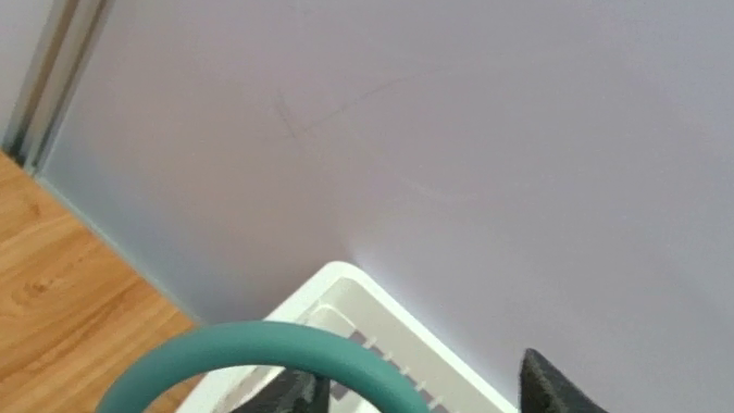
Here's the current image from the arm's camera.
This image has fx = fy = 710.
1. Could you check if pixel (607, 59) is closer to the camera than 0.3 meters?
No
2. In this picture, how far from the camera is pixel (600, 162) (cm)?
51.7 centimeters
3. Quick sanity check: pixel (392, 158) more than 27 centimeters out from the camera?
Yes
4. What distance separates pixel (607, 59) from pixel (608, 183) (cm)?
9.0 centimeters
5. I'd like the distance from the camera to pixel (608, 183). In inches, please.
20.4 inches
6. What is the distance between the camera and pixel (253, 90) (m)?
0.618 meters
